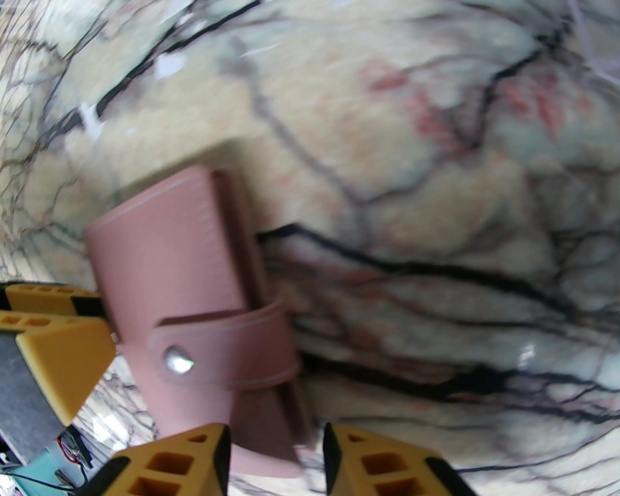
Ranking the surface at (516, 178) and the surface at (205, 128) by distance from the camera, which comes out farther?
The surface at (205, 128), by depth.
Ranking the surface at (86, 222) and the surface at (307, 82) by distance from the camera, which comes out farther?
The surface at (86, 222), by depth.
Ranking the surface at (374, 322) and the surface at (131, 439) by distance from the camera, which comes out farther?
The surface at (131, 439), by depth.
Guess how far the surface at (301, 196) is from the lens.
Estimated at 8.8 cm.
